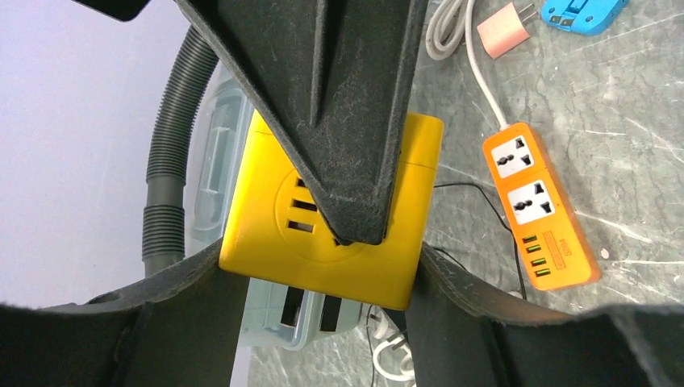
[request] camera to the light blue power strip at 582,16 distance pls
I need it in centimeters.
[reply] 33.1 centimeters.
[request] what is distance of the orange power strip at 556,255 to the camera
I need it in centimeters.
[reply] 29.9 centimeters.
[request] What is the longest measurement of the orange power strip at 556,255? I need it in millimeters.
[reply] 157 millimeters.
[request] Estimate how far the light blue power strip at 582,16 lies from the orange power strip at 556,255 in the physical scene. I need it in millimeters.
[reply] 231 millimeters.
